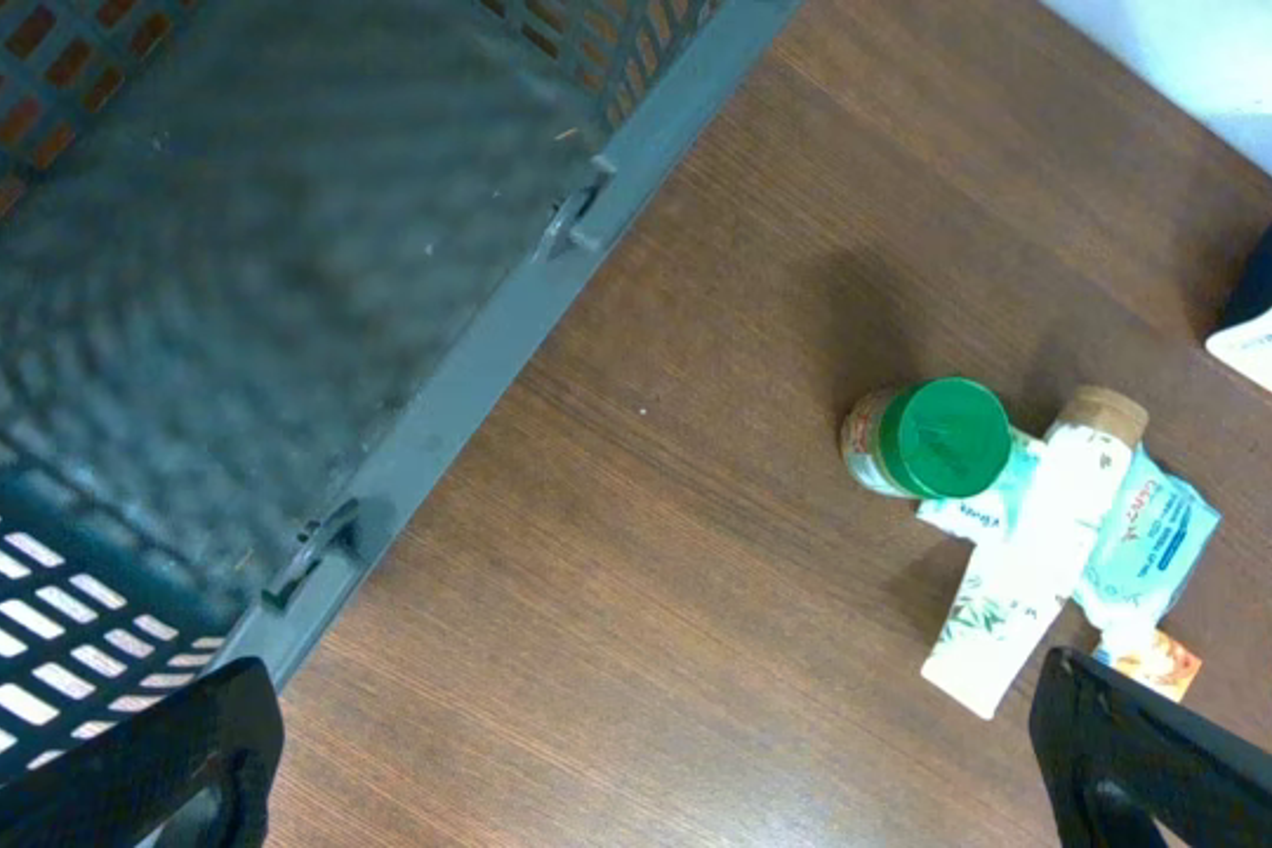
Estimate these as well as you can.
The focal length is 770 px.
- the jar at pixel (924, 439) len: 95 millimetres
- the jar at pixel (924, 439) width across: 60 millimetres
